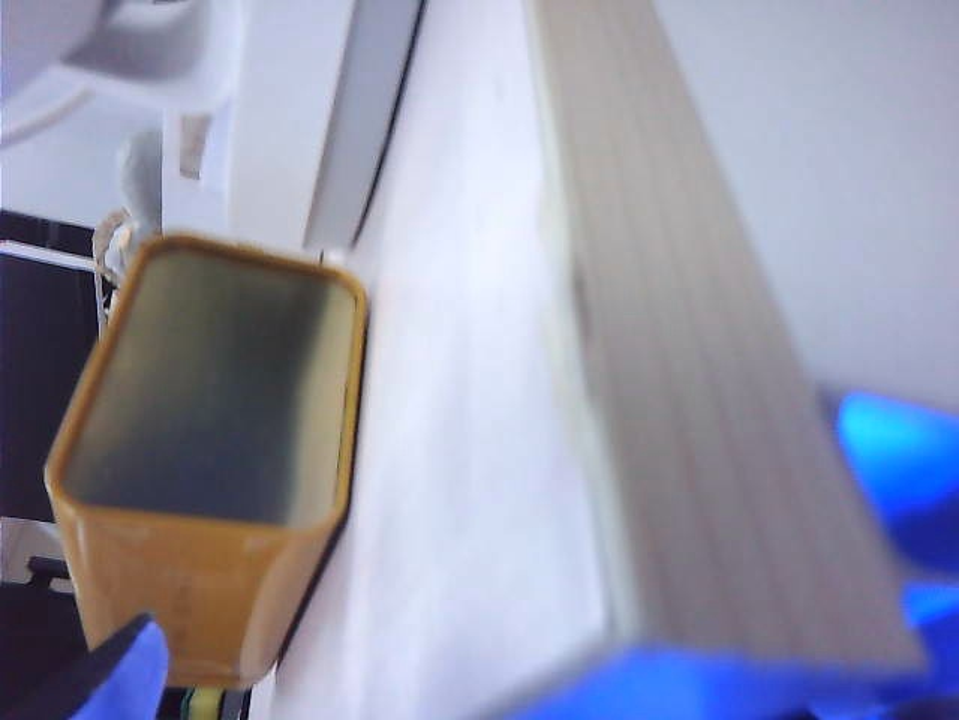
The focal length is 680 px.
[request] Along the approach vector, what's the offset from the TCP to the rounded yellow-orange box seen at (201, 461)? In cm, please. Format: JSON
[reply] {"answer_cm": 5.2}
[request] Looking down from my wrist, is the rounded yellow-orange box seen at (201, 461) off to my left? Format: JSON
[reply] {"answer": true}
